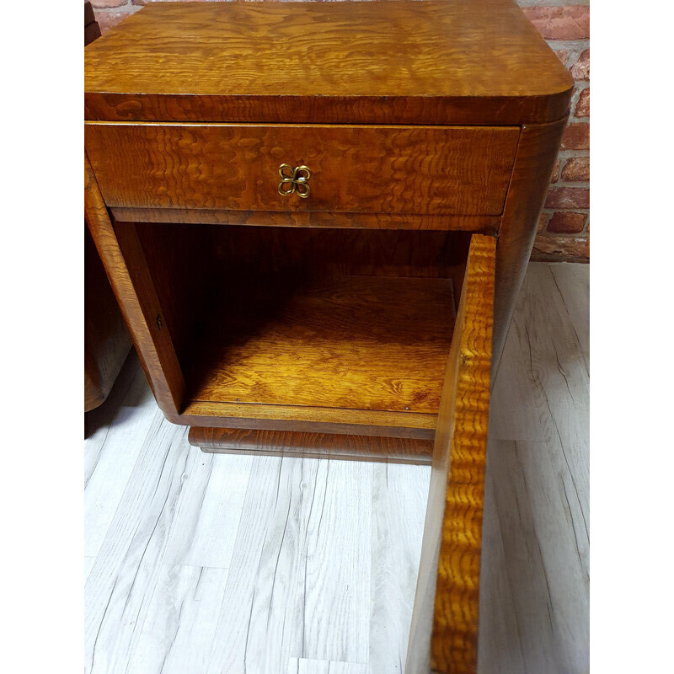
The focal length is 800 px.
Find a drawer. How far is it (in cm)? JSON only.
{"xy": [318, 149], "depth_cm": 78.4}
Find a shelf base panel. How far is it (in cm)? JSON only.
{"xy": [311, 445], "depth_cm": 106.5}
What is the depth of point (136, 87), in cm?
77.4
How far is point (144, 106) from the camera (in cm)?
77.2
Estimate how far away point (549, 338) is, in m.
1.262
